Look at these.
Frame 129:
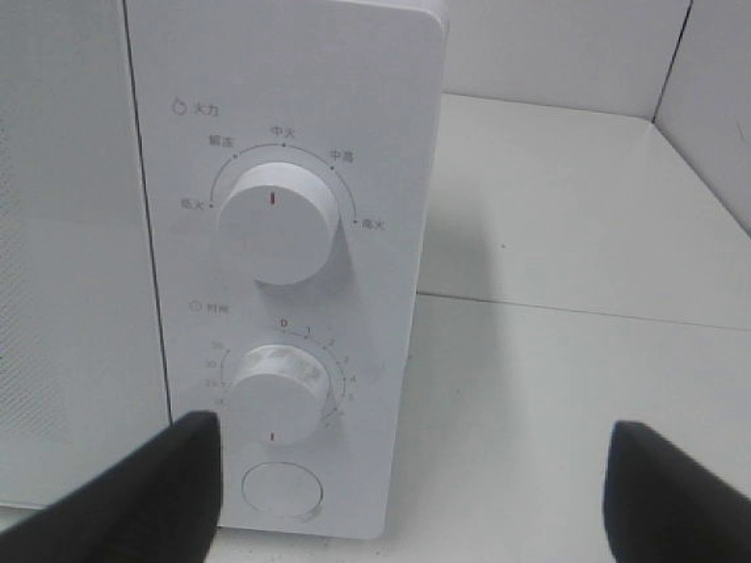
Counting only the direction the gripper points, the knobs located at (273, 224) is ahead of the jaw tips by 10 cm.
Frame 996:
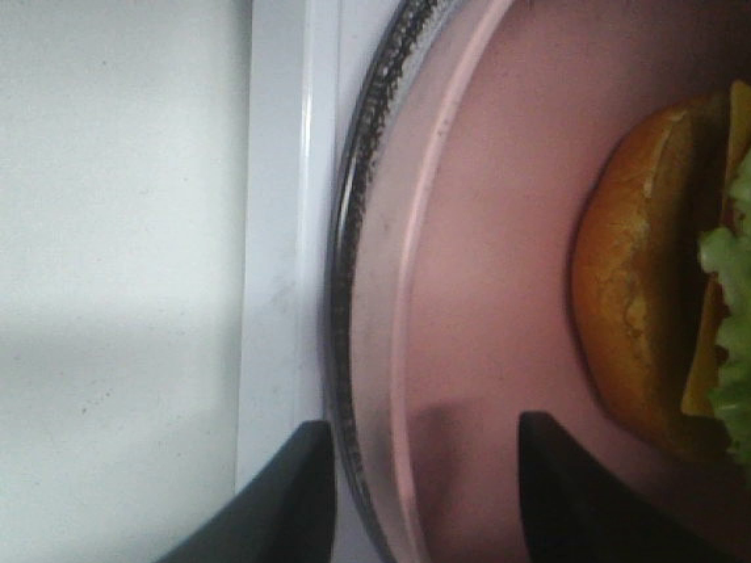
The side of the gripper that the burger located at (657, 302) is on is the right.
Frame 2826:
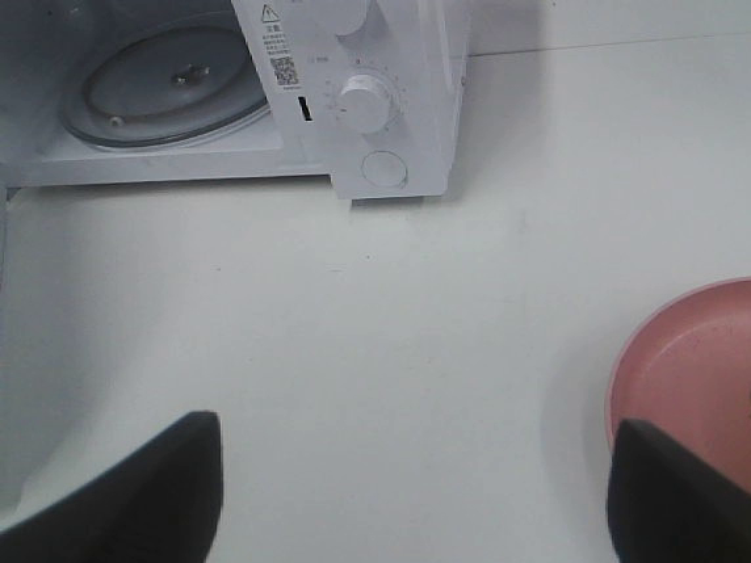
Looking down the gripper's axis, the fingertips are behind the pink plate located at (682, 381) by 23 cm.
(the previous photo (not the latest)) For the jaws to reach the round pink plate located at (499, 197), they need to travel 2 cm right, 4 cm up and 5 cm forward.
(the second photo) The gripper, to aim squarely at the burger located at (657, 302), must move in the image up.
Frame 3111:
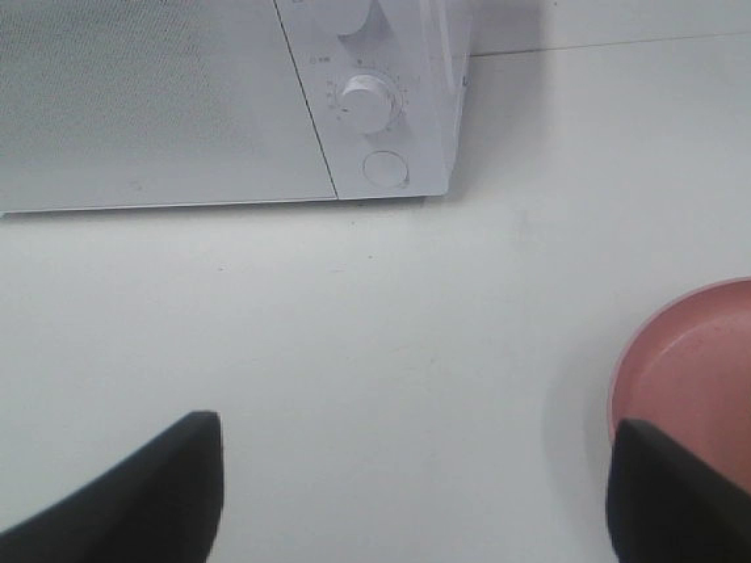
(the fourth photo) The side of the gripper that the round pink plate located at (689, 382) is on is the right.
